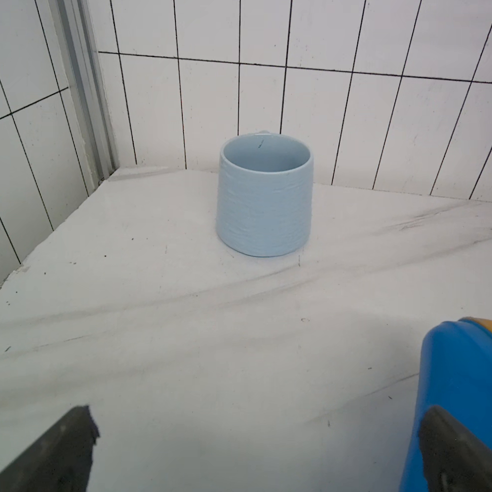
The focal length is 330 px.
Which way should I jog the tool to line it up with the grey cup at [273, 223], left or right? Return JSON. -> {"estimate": "right"}
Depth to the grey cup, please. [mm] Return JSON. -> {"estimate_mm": 320}
